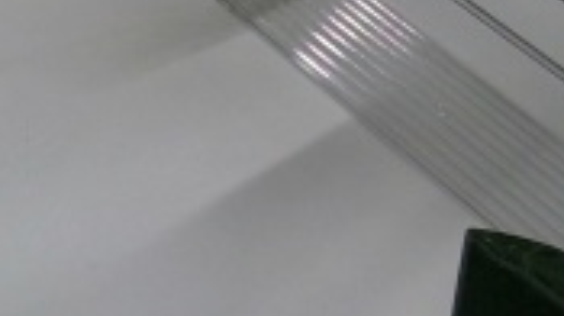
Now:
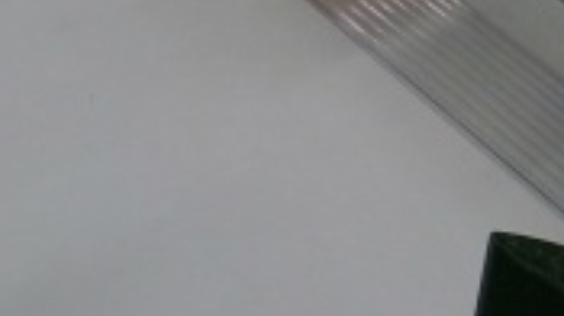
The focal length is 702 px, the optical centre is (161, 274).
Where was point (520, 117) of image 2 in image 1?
[470, 146]
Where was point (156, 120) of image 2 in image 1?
[96, 161]
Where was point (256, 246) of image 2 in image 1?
[197, 289]
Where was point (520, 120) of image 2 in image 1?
[470, 149]
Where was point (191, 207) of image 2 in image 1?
[130, 251]
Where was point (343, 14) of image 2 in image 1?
[291, 46]
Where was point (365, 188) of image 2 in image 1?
[312, 224]
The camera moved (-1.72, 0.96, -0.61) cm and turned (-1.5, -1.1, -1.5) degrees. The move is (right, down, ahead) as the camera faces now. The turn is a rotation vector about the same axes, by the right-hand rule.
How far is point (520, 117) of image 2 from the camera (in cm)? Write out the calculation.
Same point in image 1: (470, 146)
Lens distortion: small
Without the rotation = (470, 146) rotated by (1.5, 1.1, 1.5) degrees = (491, 134)
Disparity in x = 491 − 520 = -29 px
Pixels from centre = 491 − 161 = 330 px
Depth = (focal length × move right − pixels from centre × move ahead) ÷ disparity = (702 × (-1.72) − 330 × (-0.61)) ÷ (-29) = (-1207.44 − (-201.3)) ÷ (-29) = -1006.14 ÷ (-29) = 34.7 cm
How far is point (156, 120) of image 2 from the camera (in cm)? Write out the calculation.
Same point in image 1: (96, 161)
Lens distortion: small
Without the rotation = (96, 161) rotated by (1.5, 1.1, 1.5) degrees = (113, 141)
Disparity in x = 113 − 156 = -43 px
Pixels from centre = 113 − 161 = -48 px
Depth = (focal length × move right − pixels from centre × move ahead) ÷ disparity = (702 × (-1.72) − (-48) × (-0.61)) ÷ (-43) = (-1207.44 − 29.28) ÷ (-43) = -1236.72 ÷ (-43) = 28.8 cm
